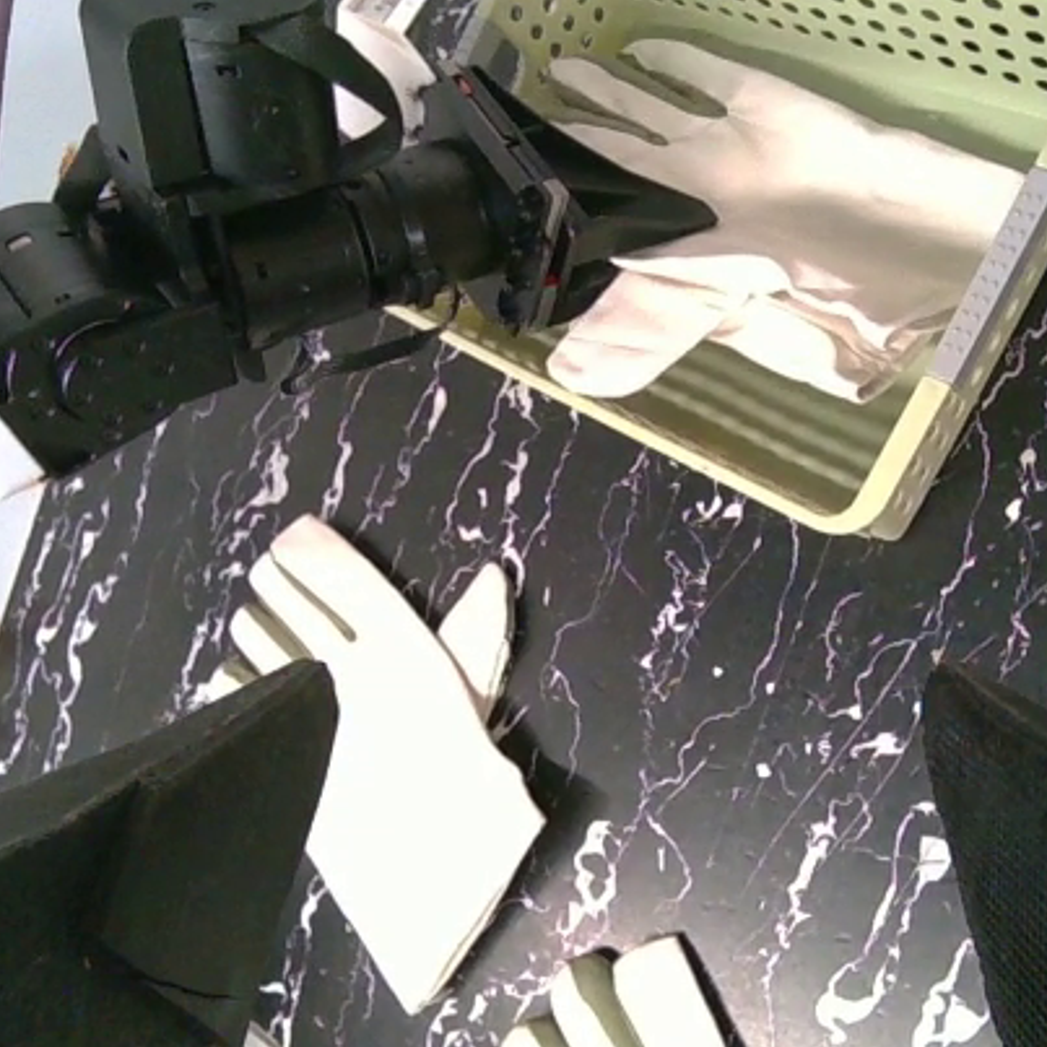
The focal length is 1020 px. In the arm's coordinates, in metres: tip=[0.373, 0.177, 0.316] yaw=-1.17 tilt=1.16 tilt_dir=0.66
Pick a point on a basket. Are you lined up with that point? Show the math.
Basket: at (993, 58)
Going straight down, the gripper lands at: (1007, 746)
Error right in the picture ~ 0.023 m
Error up in the picture ~ 0.268 m
Picture right, in the arm's axes = (cos(yaw), sin(yaw)) = (cos(-1.17), sin(-1.17)) = (0.390, -0.921)
Picture up, in the arm's axes = (-sin(yaw), cos(yaw)) = (0.921, 0.390)
Move = error right * picture right + error up * picture up = 0.023 * (0.390, -0.921) + 0.268 * (0.921, 0.390) = (0.256, 0.083) m
New position = tip + move = (0.373, 0.177) + (0.256, 0.083) = (0.629, 0.260) m
Distance to move = sqrt(0.256**2 + 0.083**2) = 0.269 m
Lined up (within 0.02 m)? 0.269 >= 0.02, so no
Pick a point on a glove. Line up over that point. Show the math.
Glove: at (427, 822)
Going straight down, the gripper lands at: (1007, 746)
Error right in the picture ~ -0.282 m
Error up in the picture ~ -0.036 m
Picture right, in the arm's axes = (cos(yaw), sin(yaw)) = (cos(-1.17), sin(-1.17)) = (0.390, -0.921)
Picture up, in the arm's axes = (-sin(yaw), cos(yaw)) = (0.921, 0.390)
Move = error right * picture right + error up * picture up = -0.282 * (0.390, -0.921) + (-0.036) * (0.921, 0.390) = (-0.143, 0.246) m
New position = tip + move = (0.373, 0.177) + (-0.143, 0.246) = (0.230, 0.423) m
Distance to move = sqrt((-0.143)**2 + 0.246**2) = 0.285 m
Already lined up (within 0.02 m)? 0.285 >= 0.02, so no
